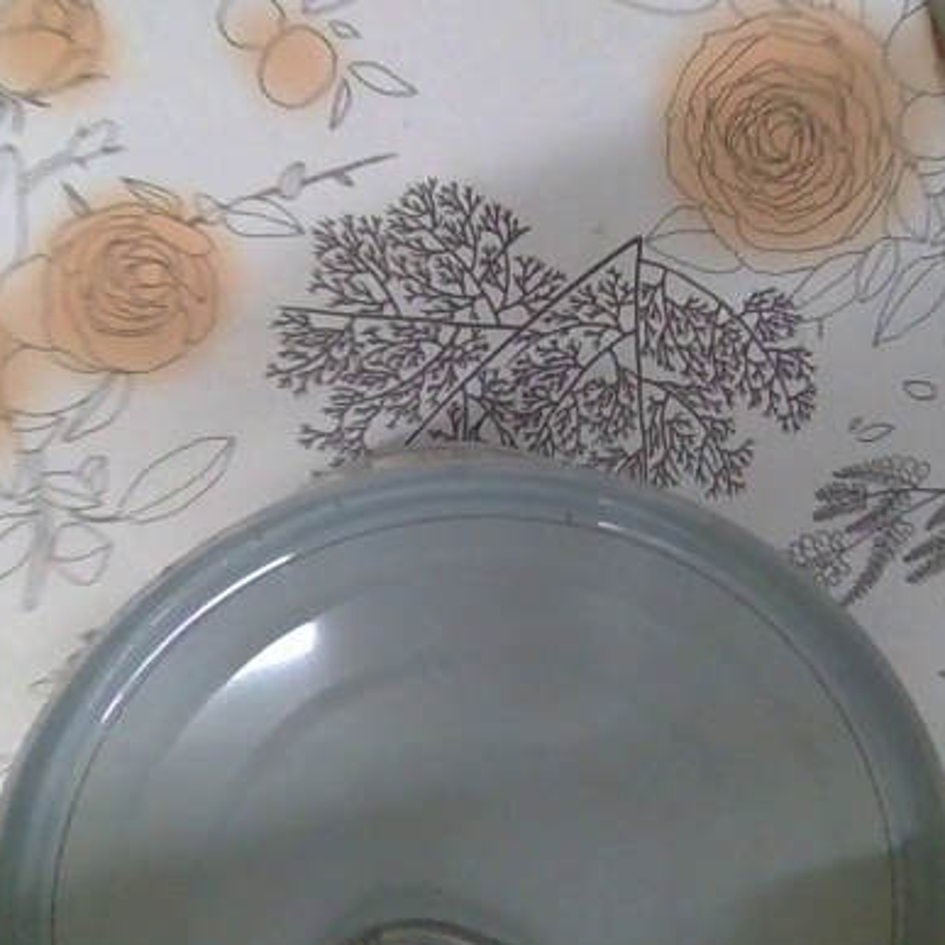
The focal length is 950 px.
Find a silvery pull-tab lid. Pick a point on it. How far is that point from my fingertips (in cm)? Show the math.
Where the fingertips would meet: at (488, 838), depth ≈ 9.4 cm
Silvery pull-tab lid: at (479, 767), depth ≈ 7.2 cm
Forward = object depth - fingertip depth = 7.2 - 9.4 = -2.2 cm
Right of the fingertips ≈ -0.1 cm
Down from the fingertips ≈ -1.3 cm
Distance = √(forward² + right² + down²) = √((-2.2)² + (-0.1)² + (-1.3)²) = 2.6 cm
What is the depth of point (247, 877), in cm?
7.1
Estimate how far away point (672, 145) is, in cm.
15.1
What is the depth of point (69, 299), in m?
0.146
